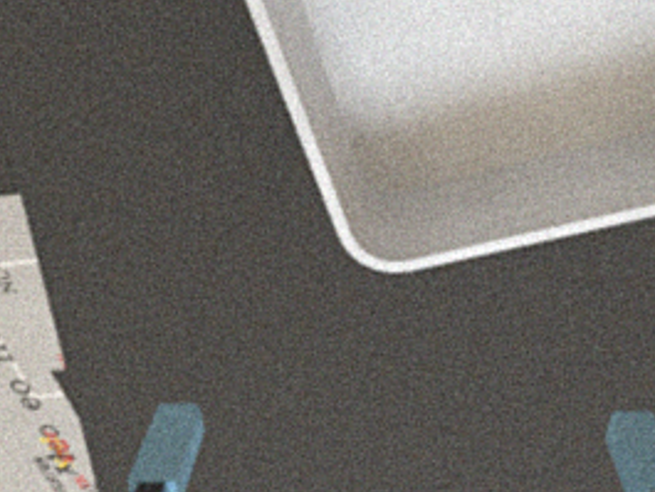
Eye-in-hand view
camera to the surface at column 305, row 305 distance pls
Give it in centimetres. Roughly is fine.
approx. 35 centimetres
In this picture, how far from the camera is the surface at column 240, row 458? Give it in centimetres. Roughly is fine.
approx. 43 centimetres
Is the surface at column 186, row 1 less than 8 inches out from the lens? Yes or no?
no
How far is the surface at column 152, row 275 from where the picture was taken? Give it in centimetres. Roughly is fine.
approx. 35 centimetres
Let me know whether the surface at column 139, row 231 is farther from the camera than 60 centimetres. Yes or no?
no
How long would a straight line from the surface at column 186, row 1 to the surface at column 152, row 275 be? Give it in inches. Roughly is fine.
approx. 6 inches
